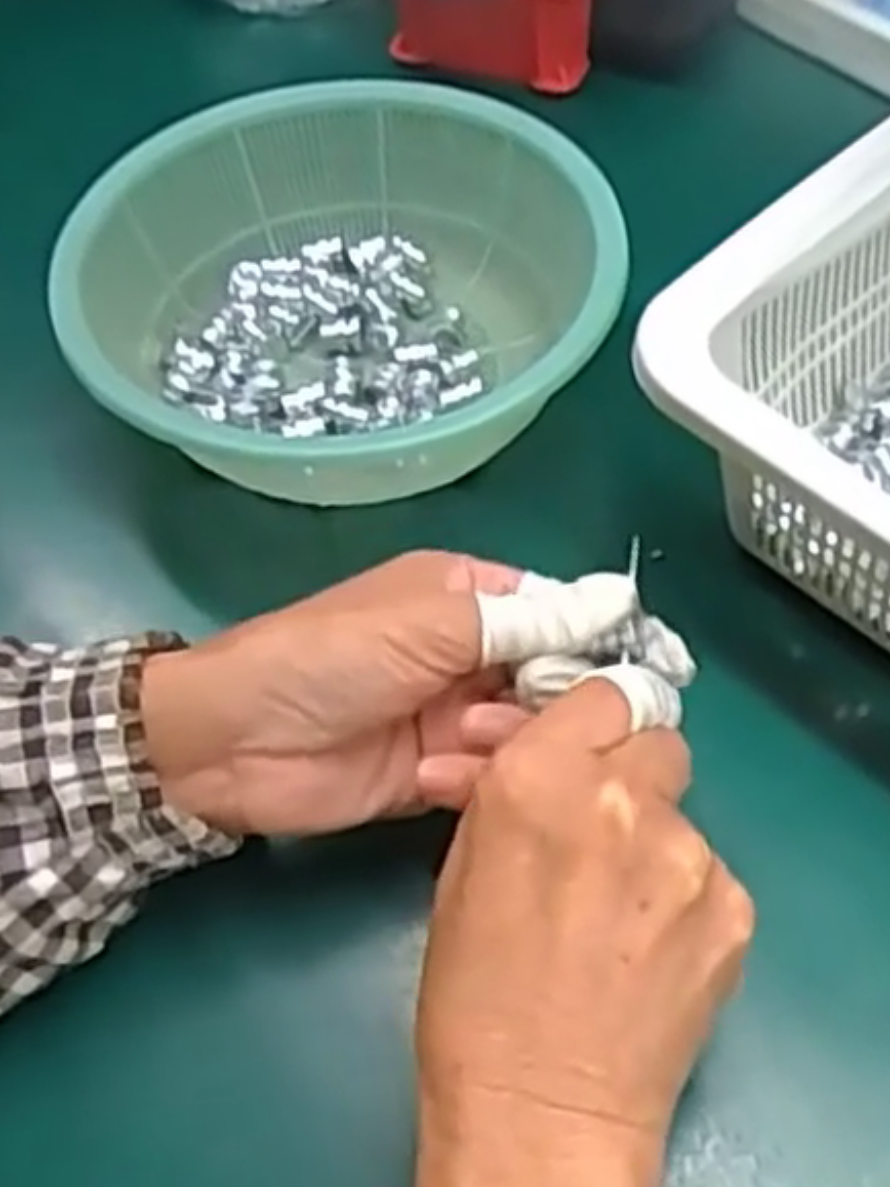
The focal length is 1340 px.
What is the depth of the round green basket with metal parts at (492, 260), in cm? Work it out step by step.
Edges: (47, 293), (626, 293)
Physical span ≈ 20.3 cm
Span in pixels = 626 - 47 = 579 px
Depth = focal length × physical span / span in pixels = 1340 × 20.3 / 579 = 47.0 cm
